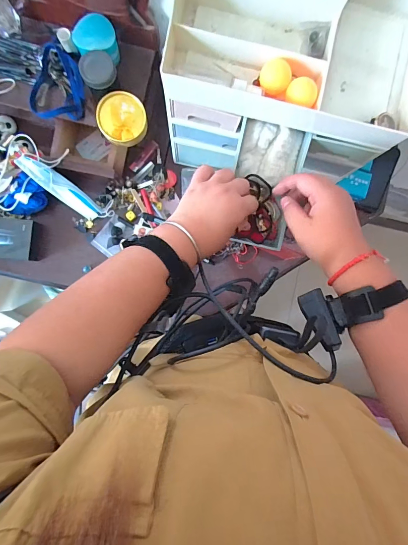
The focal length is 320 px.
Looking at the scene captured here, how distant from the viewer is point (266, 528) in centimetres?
13.8

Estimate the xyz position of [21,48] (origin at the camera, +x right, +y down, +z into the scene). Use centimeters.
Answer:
(-32.3, -39.6, 57.0)

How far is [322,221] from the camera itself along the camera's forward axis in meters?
0.361

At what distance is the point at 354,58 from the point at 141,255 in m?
0.392

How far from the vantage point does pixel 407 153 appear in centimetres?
75.5

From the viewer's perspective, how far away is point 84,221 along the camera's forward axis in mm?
673

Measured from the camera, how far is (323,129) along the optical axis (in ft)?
1.455

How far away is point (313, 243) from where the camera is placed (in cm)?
37.0

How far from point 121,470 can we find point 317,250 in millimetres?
299

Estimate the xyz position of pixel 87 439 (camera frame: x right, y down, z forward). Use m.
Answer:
(-0.065, 0.093, 0.180)

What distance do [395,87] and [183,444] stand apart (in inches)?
20.28

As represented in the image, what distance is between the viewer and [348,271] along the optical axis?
349 millimetres

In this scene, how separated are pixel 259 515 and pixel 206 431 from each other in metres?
0.045

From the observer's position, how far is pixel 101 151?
682 mm

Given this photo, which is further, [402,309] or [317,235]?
[317,235]

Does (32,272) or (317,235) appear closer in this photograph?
(317,235)

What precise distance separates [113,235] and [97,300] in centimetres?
38.6

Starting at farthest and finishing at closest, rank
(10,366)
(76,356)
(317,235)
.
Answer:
(317,235)
(76,356)
(10,366)

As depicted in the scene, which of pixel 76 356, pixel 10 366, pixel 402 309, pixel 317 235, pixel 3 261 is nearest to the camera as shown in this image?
pixel 10 366

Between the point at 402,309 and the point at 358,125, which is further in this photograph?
the point at 358,125

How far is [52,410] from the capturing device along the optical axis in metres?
0.257

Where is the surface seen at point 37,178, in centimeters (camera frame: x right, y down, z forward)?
(-31.0, -17.3, 59.7)

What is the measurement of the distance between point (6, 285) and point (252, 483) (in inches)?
56.58
